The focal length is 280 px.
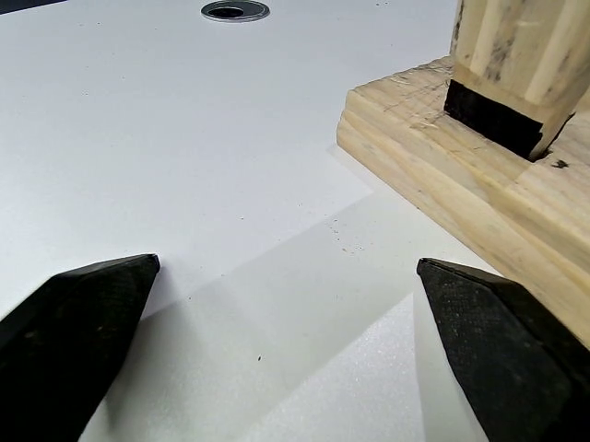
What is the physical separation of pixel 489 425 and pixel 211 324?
0.253 feet

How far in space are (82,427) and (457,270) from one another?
0.10 m

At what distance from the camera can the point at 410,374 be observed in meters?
0.08

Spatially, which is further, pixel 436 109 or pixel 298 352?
pixel 436 109

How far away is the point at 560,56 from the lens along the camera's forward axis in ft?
0.25

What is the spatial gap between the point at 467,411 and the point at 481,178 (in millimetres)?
74

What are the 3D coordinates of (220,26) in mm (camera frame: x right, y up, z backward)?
(-63, 181, -237)

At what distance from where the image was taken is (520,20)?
0.08 meters

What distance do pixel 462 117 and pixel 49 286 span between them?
14.6cm

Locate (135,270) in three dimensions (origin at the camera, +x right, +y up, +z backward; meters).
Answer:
(-0.045, -0.008, -0.079)

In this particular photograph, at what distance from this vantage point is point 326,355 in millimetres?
86

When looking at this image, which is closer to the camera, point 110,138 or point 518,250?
point 518,250

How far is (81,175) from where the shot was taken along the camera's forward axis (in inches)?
4.88

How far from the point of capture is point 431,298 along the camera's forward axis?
90mm

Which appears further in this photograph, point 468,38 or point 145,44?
point 145,44

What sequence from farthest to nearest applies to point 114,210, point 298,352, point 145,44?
point 145,44
point 114,210
point 298,352

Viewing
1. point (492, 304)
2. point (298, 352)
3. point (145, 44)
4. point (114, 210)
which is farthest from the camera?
point (145, 44)

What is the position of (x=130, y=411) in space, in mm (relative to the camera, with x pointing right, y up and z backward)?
(-44, -46, -75)

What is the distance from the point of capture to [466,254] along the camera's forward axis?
11.1 cm

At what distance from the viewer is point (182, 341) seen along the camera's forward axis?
0.09 metres

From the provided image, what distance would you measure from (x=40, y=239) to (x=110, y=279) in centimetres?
5.9

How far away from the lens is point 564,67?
7.7 cm
